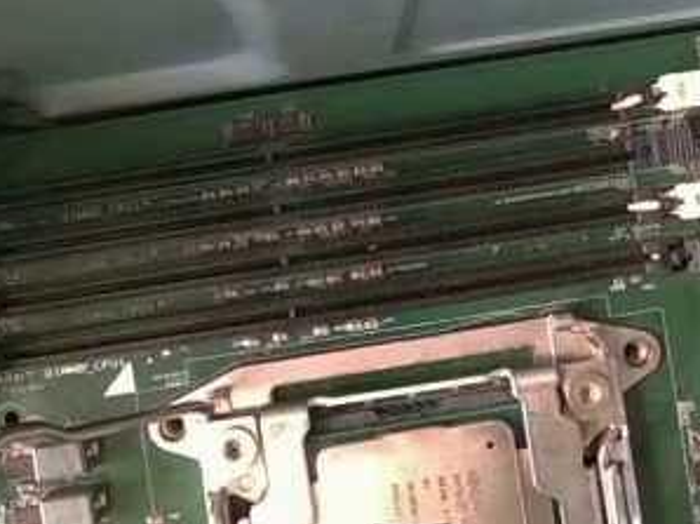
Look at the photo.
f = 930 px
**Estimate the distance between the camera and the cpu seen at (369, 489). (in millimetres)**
182 millimeters

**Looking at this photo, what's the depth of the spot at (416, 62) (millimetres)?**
182 millimeters

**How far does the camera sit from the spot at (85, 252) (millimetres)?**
186 millimeters

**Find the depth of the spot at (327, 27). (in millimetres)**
141 millimeters

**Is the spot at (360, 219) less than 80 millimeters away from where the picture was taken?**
no

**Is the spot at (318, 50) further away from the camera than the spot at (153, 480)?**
no

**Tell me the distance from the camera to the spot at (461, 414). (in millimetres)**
184 millimeters

